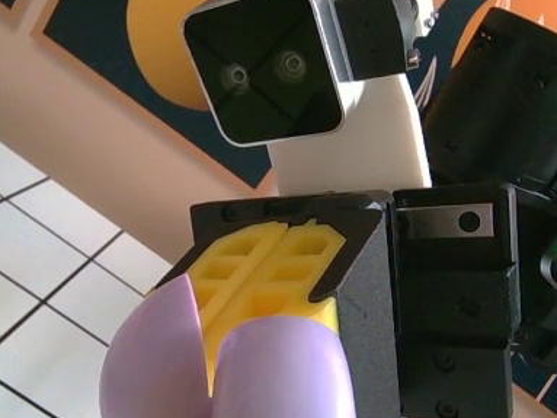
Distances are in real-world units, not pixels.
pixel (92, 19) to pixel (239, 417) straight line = 68 cm
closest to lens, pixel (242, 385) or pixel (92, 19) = pixel (242, 385)
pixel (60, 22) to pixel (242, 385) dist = 70 cm
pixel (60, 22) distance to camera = 68 cm
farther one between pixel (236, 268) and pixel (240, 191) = pixel (240, 191)
